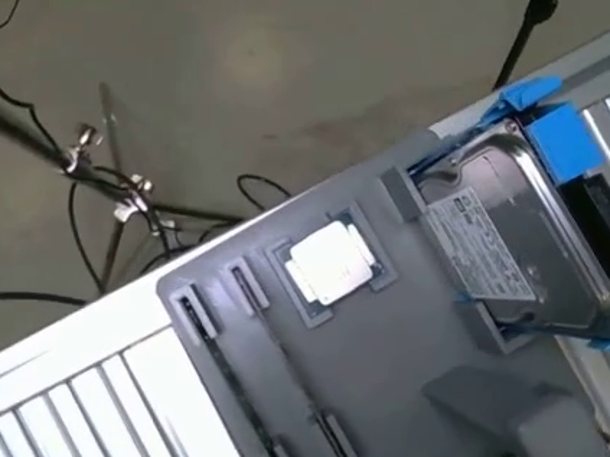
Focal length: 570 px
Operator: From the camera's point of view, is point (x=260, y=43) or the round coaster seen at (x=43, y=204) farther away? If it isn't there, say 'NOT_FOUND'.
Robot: NOT_FOUND
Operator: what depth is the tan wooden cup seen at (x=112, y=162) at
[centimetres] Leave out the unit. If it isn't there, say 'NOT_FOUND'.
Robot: NOT_FOUND
